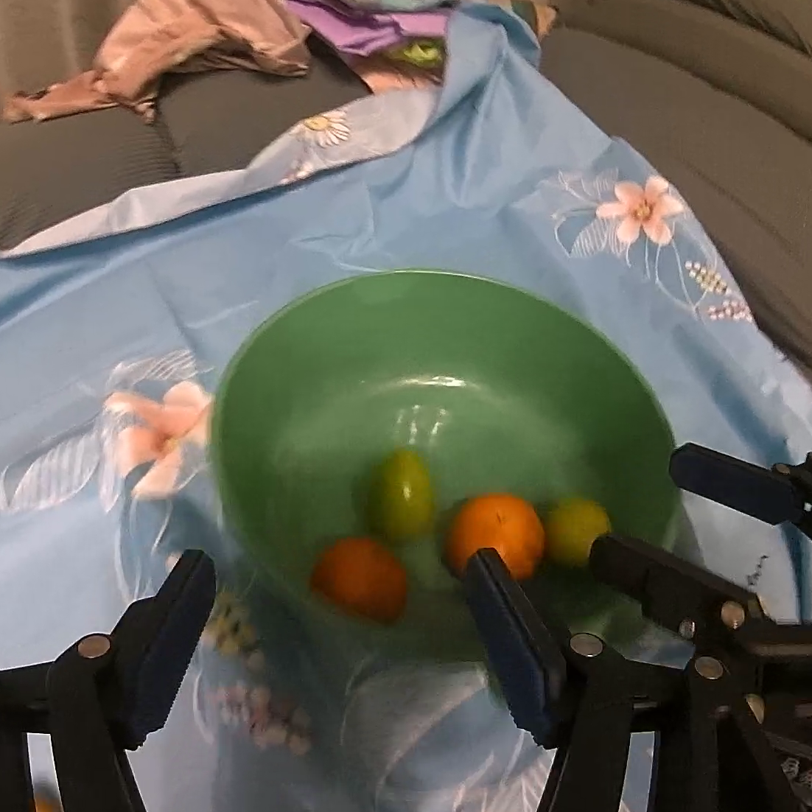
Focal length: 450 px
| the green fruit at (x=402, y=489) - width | 3.0 centimetres |
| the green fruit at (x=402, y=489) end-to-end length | 4.3 centimetres |
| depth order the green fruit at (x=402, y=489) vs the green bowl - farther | the green bowl |
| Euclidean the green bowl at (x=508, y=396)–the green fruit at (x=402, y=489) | 10.9 centimetres |
